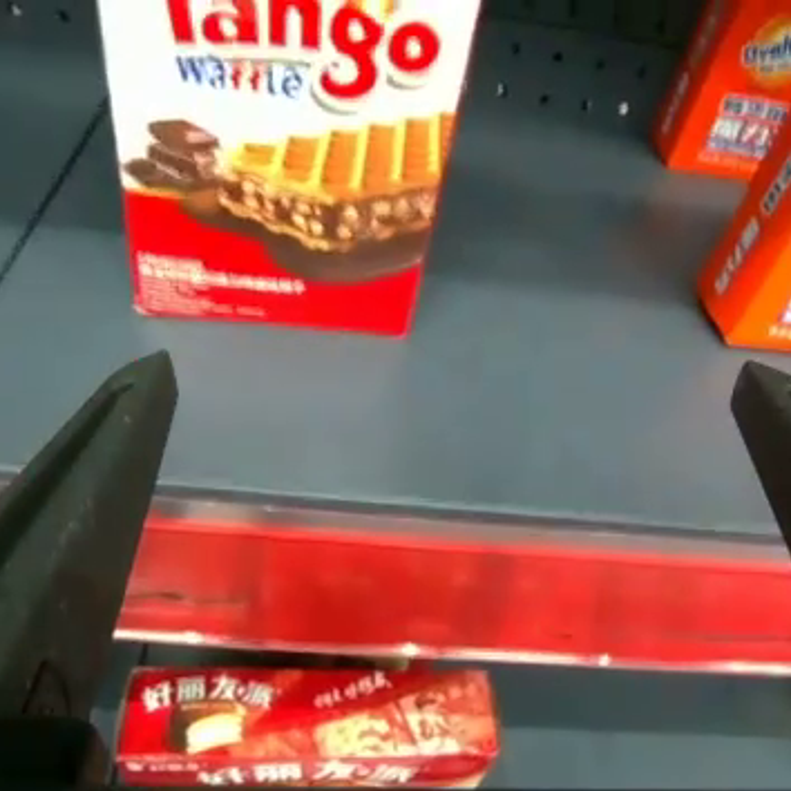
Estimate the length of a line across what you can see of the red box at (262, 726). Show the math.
Physical size ≈ 24.9 cm
Opposite edges: (124, 726), (497, 726)
Apparent size = 497 − 124 = 373 px
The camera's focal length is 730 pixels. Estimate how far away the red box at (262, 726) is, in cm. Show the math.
Distance from the camera = focal length × physical size ÷ apparent size = 730 × 24.9 ÷ 373 = 48.7 cm
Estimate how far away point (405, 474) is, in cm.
22.8
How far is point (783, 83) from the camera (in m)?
0.399
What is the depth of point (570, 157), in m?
0.415
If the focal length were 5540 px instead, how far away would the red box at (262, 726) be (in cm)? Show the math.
Distance from the camera = focal length × physical size ÷ apparent size = 5540 × 24.9 ÷ 373 = 369.8 cm
